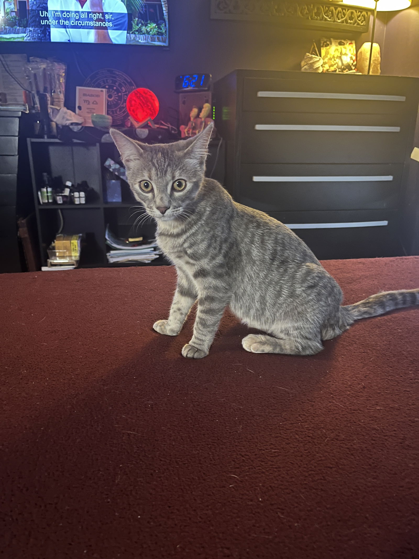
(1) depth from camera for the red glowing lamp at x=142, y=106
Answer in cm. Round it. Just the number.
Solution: 213
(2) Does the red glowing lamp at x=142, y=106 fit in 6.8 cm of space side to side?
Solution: nope
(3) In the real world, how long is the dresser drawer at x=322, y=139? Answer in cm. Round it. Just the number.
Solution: 65
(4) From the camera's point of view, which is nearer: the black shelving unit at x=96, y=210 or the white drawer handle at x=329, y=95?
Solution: white drawer handle
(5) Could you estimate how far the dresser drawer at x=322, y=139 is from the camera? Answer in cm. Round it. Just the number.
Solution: 198
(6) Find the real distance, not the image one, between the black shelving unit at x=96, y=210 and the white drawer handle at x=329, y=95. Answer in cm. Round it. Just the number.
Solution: 107
